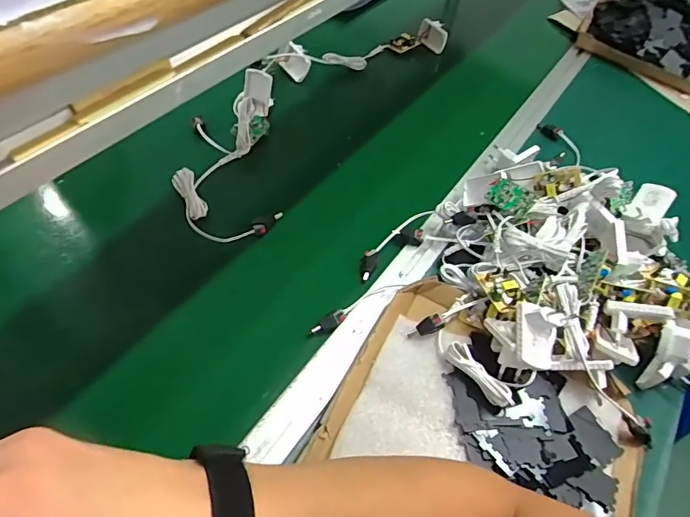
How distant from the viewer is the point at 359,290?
557mm

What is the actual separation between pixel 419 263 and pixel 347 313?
0.13m

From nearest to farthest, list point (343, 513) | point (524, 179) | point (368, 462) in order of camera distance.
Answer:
point (343, 513), point (368, 462), point (524, 179)

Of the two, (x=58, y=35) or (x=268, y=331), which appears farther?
(x=268, y=331)

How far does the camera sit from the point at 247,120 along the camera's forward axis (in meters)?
0.66

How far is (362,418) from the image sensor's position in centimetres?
45.6

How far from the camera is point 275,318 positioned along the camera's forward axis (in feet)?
1.70

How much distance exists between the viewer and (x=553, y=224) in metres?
0.57

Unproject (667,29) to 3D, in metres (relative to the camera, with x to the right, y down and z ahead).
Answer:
(0.694, -0.493, 1.060)

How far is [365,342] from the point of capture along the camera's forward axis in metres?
0.50

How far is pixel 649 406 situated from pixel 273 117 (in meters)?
0.64

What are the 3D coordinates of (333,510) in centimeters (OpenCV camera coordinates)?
(-0.7, 14.6, 28.4)

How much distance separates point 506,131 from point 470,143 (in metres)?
0.06

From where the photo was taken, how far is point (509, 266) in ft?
1.81

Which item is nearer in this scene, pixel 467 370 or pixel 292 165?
pixel 467 370

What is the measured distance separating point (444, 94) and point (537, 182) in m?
0.32

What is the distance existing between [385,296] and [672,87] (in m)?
0.94

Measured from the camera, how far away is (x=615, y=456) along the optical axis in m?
0.47

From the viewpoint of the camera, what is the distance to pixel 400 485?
12.47 inches

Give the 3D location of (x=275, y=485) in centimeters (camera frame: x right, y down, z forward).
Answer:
(-3.8, 12.6, 27.2)

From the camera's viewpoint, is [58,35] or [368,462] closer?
[58,35]

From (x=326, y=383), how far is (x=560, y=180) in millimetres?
383

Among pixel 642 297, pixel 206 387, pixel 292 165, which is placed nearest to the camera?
pixel 206 387
